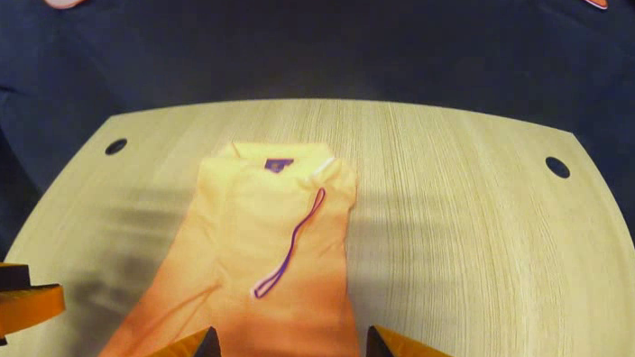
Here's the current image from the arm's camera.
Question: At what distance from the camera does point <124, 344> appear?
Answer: Depth: 0.20 metres.

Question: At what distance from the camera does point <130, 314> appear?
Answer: Depth: 0.23 metres.

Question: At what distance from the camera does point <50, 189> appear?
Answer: Depth: 0.41 metres.

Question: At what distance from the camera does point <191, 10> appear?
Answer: Depth: 0.37 metres.

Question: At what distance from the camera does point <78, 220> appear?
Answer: Depth: 0.34 metres.

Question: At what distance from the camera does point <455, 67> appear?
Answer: Depth: 0.42 metres.

